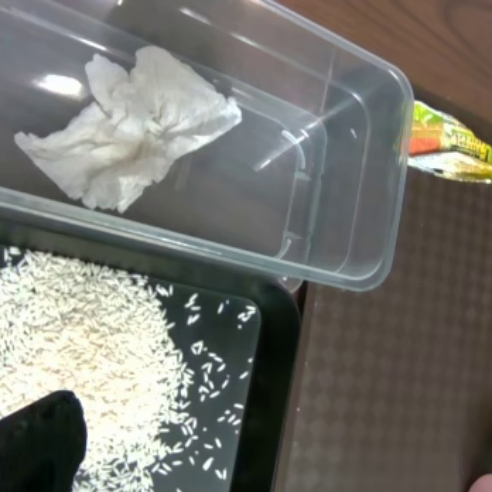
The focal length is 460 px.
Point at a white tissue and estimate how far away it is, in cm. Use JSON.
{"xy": [157, 113], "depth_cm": 27.1}
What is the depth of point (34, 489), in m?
0.081
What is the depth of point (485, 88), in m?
0.457
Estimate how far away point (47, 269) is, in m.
0.262
